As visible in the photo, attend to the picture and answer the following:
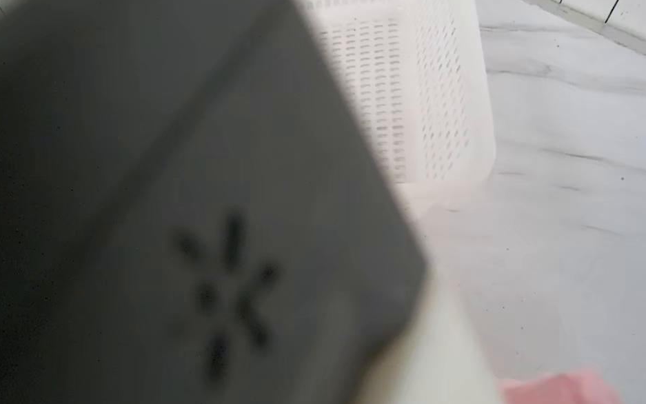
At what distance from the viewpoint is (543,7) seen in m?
0.625

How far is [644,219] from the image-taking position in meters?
0.470

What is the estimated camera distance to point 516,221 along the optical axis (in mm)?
472

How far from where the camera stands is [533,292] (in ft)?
1.423

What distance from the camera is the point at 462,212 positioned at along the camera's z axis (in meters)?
0.478

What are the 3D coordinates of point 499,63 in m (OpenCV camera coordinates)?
(0.183, -0.136, 0.577)

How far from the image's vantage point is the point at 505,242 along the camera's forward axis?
1.511 ft

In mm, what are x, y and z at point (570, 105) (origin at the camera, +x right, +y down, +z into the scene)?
(239, -85, 541)

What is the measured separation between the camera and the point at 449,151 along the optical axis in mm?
436

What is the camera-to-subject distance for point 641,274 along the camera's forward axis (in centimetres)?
44.2

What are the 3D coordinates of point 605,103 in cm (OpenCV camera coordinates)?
(27.0, -8.5, 54.0)

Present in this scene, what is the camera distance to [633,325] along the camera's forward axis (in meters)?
0.418
